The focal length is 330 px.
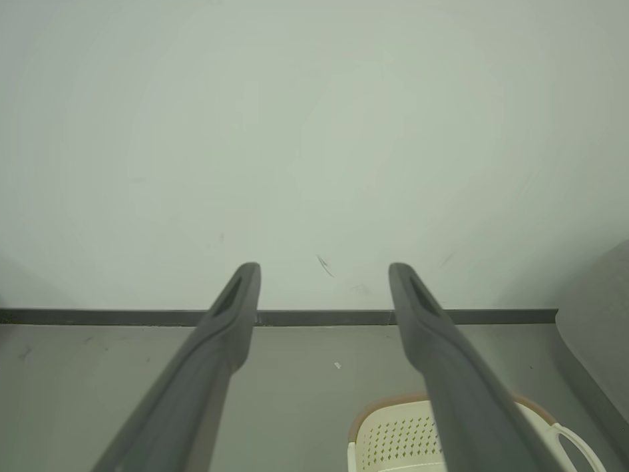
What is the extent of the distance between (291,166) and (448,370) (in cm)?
49.2

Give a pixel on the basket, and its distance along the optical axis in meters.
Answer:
[398, 435], 0.453 meters

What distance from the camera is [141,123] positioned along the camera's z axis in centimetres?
49.8

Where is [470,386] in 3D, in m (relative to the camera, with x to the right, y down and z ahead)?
(0.032, 0.031, 0.065)

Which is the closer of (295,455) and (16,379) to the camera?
(295,455)

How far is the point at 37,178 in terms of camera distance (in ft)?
1.784

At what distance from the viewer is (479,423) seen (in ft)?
0.192

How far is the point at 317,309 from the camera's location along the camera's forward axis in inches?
28.13

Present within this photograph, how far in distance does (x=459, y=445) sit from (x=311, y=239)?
1.819 ft

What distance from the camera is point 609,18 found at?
40.9cm

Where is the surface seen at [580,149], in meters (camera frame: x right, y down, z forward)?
(0.454, -0.148, 0.516)

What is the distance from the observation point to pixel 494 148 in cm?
51.7

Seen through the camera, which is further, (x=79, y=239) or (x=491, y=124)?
(x=79, y=239)

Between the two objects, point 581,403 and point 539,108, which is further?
point 581,403

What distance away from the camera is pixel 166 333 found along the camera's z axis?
0.684m

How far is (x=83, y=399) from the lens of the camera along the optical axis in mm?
556

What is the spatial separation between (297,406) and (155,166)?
468 millimetres

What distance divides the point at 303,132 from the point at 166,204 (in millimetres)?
270
